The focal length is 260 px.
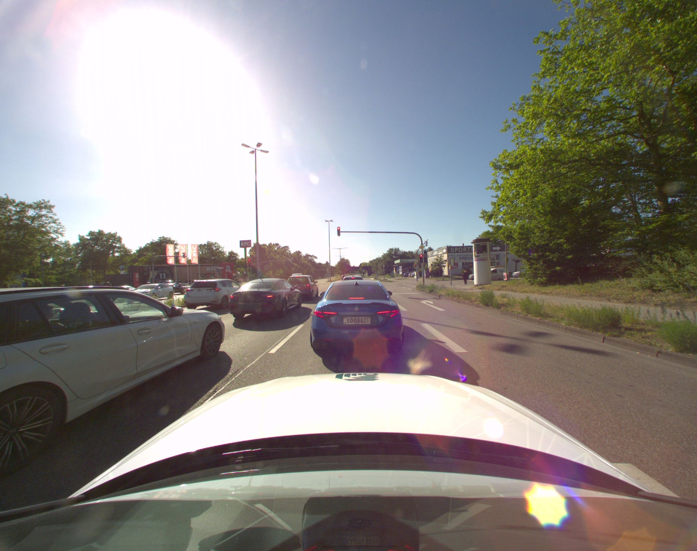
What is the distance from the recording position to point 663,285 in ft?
29.4

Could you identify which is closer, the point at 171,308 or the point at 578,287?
the point at 171,308

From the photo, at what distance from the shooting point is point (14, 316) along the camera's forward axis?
7.40ft

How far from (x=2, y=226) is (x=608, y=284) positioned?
37643 mm

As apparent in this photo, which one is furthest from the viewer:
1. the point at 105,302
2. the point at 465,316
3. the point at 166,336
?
the point at 465,316

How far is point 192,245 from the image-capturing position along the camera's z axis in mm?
53763

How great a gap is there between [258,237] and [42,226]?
677 inches

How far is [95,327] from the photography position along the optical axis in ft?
9.21

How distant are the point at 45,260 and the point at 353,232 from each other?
2624 centimetres

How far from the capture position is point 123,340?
10.1ft

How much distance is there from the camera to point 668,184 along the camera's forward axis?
1100cm

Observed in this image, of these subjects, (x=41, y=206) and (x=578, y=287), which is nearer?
(x=578, y=287)

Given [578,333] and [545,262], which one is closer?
[578,333]

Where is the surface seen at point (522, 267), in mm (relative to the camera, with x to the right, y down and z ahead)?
(10564, -384, 16306)

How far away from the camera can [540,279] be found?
49.9 ft

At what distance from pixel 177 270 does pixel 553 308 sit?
263ft

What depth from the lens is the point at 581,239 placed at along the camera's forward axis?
12.9 meters

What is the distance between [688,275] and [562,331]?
5.96 metres

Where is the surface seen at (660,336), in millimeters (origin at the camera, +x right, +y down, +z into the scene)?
(5525, 1102, 4692)

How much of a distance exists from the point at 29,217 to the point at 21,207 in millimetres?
826

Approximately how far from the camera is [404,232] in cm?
2473

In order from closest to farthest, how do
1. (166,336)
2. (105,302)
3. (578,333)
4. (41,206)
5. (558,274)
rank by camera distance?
(105,302) → (166,336) → (578,333) → (558,274) → (41,206)

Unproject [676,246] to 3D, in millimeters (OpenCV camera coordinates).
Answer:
(11495, -976, 9281)
